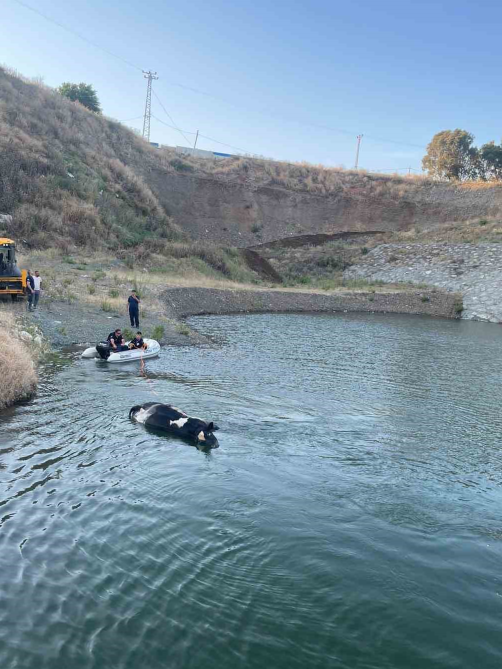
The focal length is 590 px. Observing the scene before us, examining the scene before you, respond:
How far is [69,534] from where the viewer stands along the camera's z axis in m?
7.52

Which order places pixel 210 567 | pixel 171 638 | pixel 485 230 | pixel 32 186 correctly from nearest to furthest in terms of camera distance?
pixel 171 638 → pixel 210 567 → pixel 32 186 → pixel 485 230

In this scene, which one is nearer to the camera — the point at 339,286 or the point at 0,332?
the point at 0,332

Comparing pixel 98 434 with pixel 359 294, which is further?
pixel 359 294

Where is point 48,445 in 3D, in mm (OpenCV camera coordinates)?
(-3791, 2080, 10809)

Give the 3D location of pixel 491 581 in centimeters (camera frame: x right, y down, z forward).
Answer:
(293, 301, 715)

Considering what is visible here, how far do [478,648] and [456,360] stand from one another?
18.8 meters

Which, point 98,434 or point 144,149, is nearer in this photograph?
point 98,434

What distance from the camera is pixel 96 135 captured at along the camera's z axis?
61.0 metres

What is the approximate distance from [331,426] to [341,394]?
11.3ft

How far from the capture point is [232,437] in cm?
1215

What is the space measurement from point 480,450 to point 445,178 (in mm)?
69018

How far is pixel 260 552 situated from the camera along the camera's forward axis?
7.47 m

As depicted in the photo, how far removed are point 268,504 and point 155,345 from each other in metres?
12.6

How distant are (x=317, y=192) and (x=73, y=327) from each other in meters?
51.3

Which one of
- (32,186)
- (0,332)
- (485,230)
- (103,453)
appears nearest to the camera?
(103,453)

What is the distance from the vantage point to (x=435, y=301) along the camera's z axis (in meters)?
43.4

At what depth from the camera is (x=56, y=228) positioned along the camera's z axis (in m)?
40.8

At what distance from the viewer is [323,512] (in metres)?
8.72

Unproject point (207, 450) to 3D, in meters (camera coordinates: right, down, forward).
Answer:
(-0.84, 2.25, 11.26)

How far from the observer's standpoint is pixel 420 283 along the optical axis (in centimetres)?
4764

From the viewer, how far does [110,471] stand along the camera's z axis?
32.4ft

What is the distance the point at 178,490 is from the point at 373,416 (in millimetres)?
6602
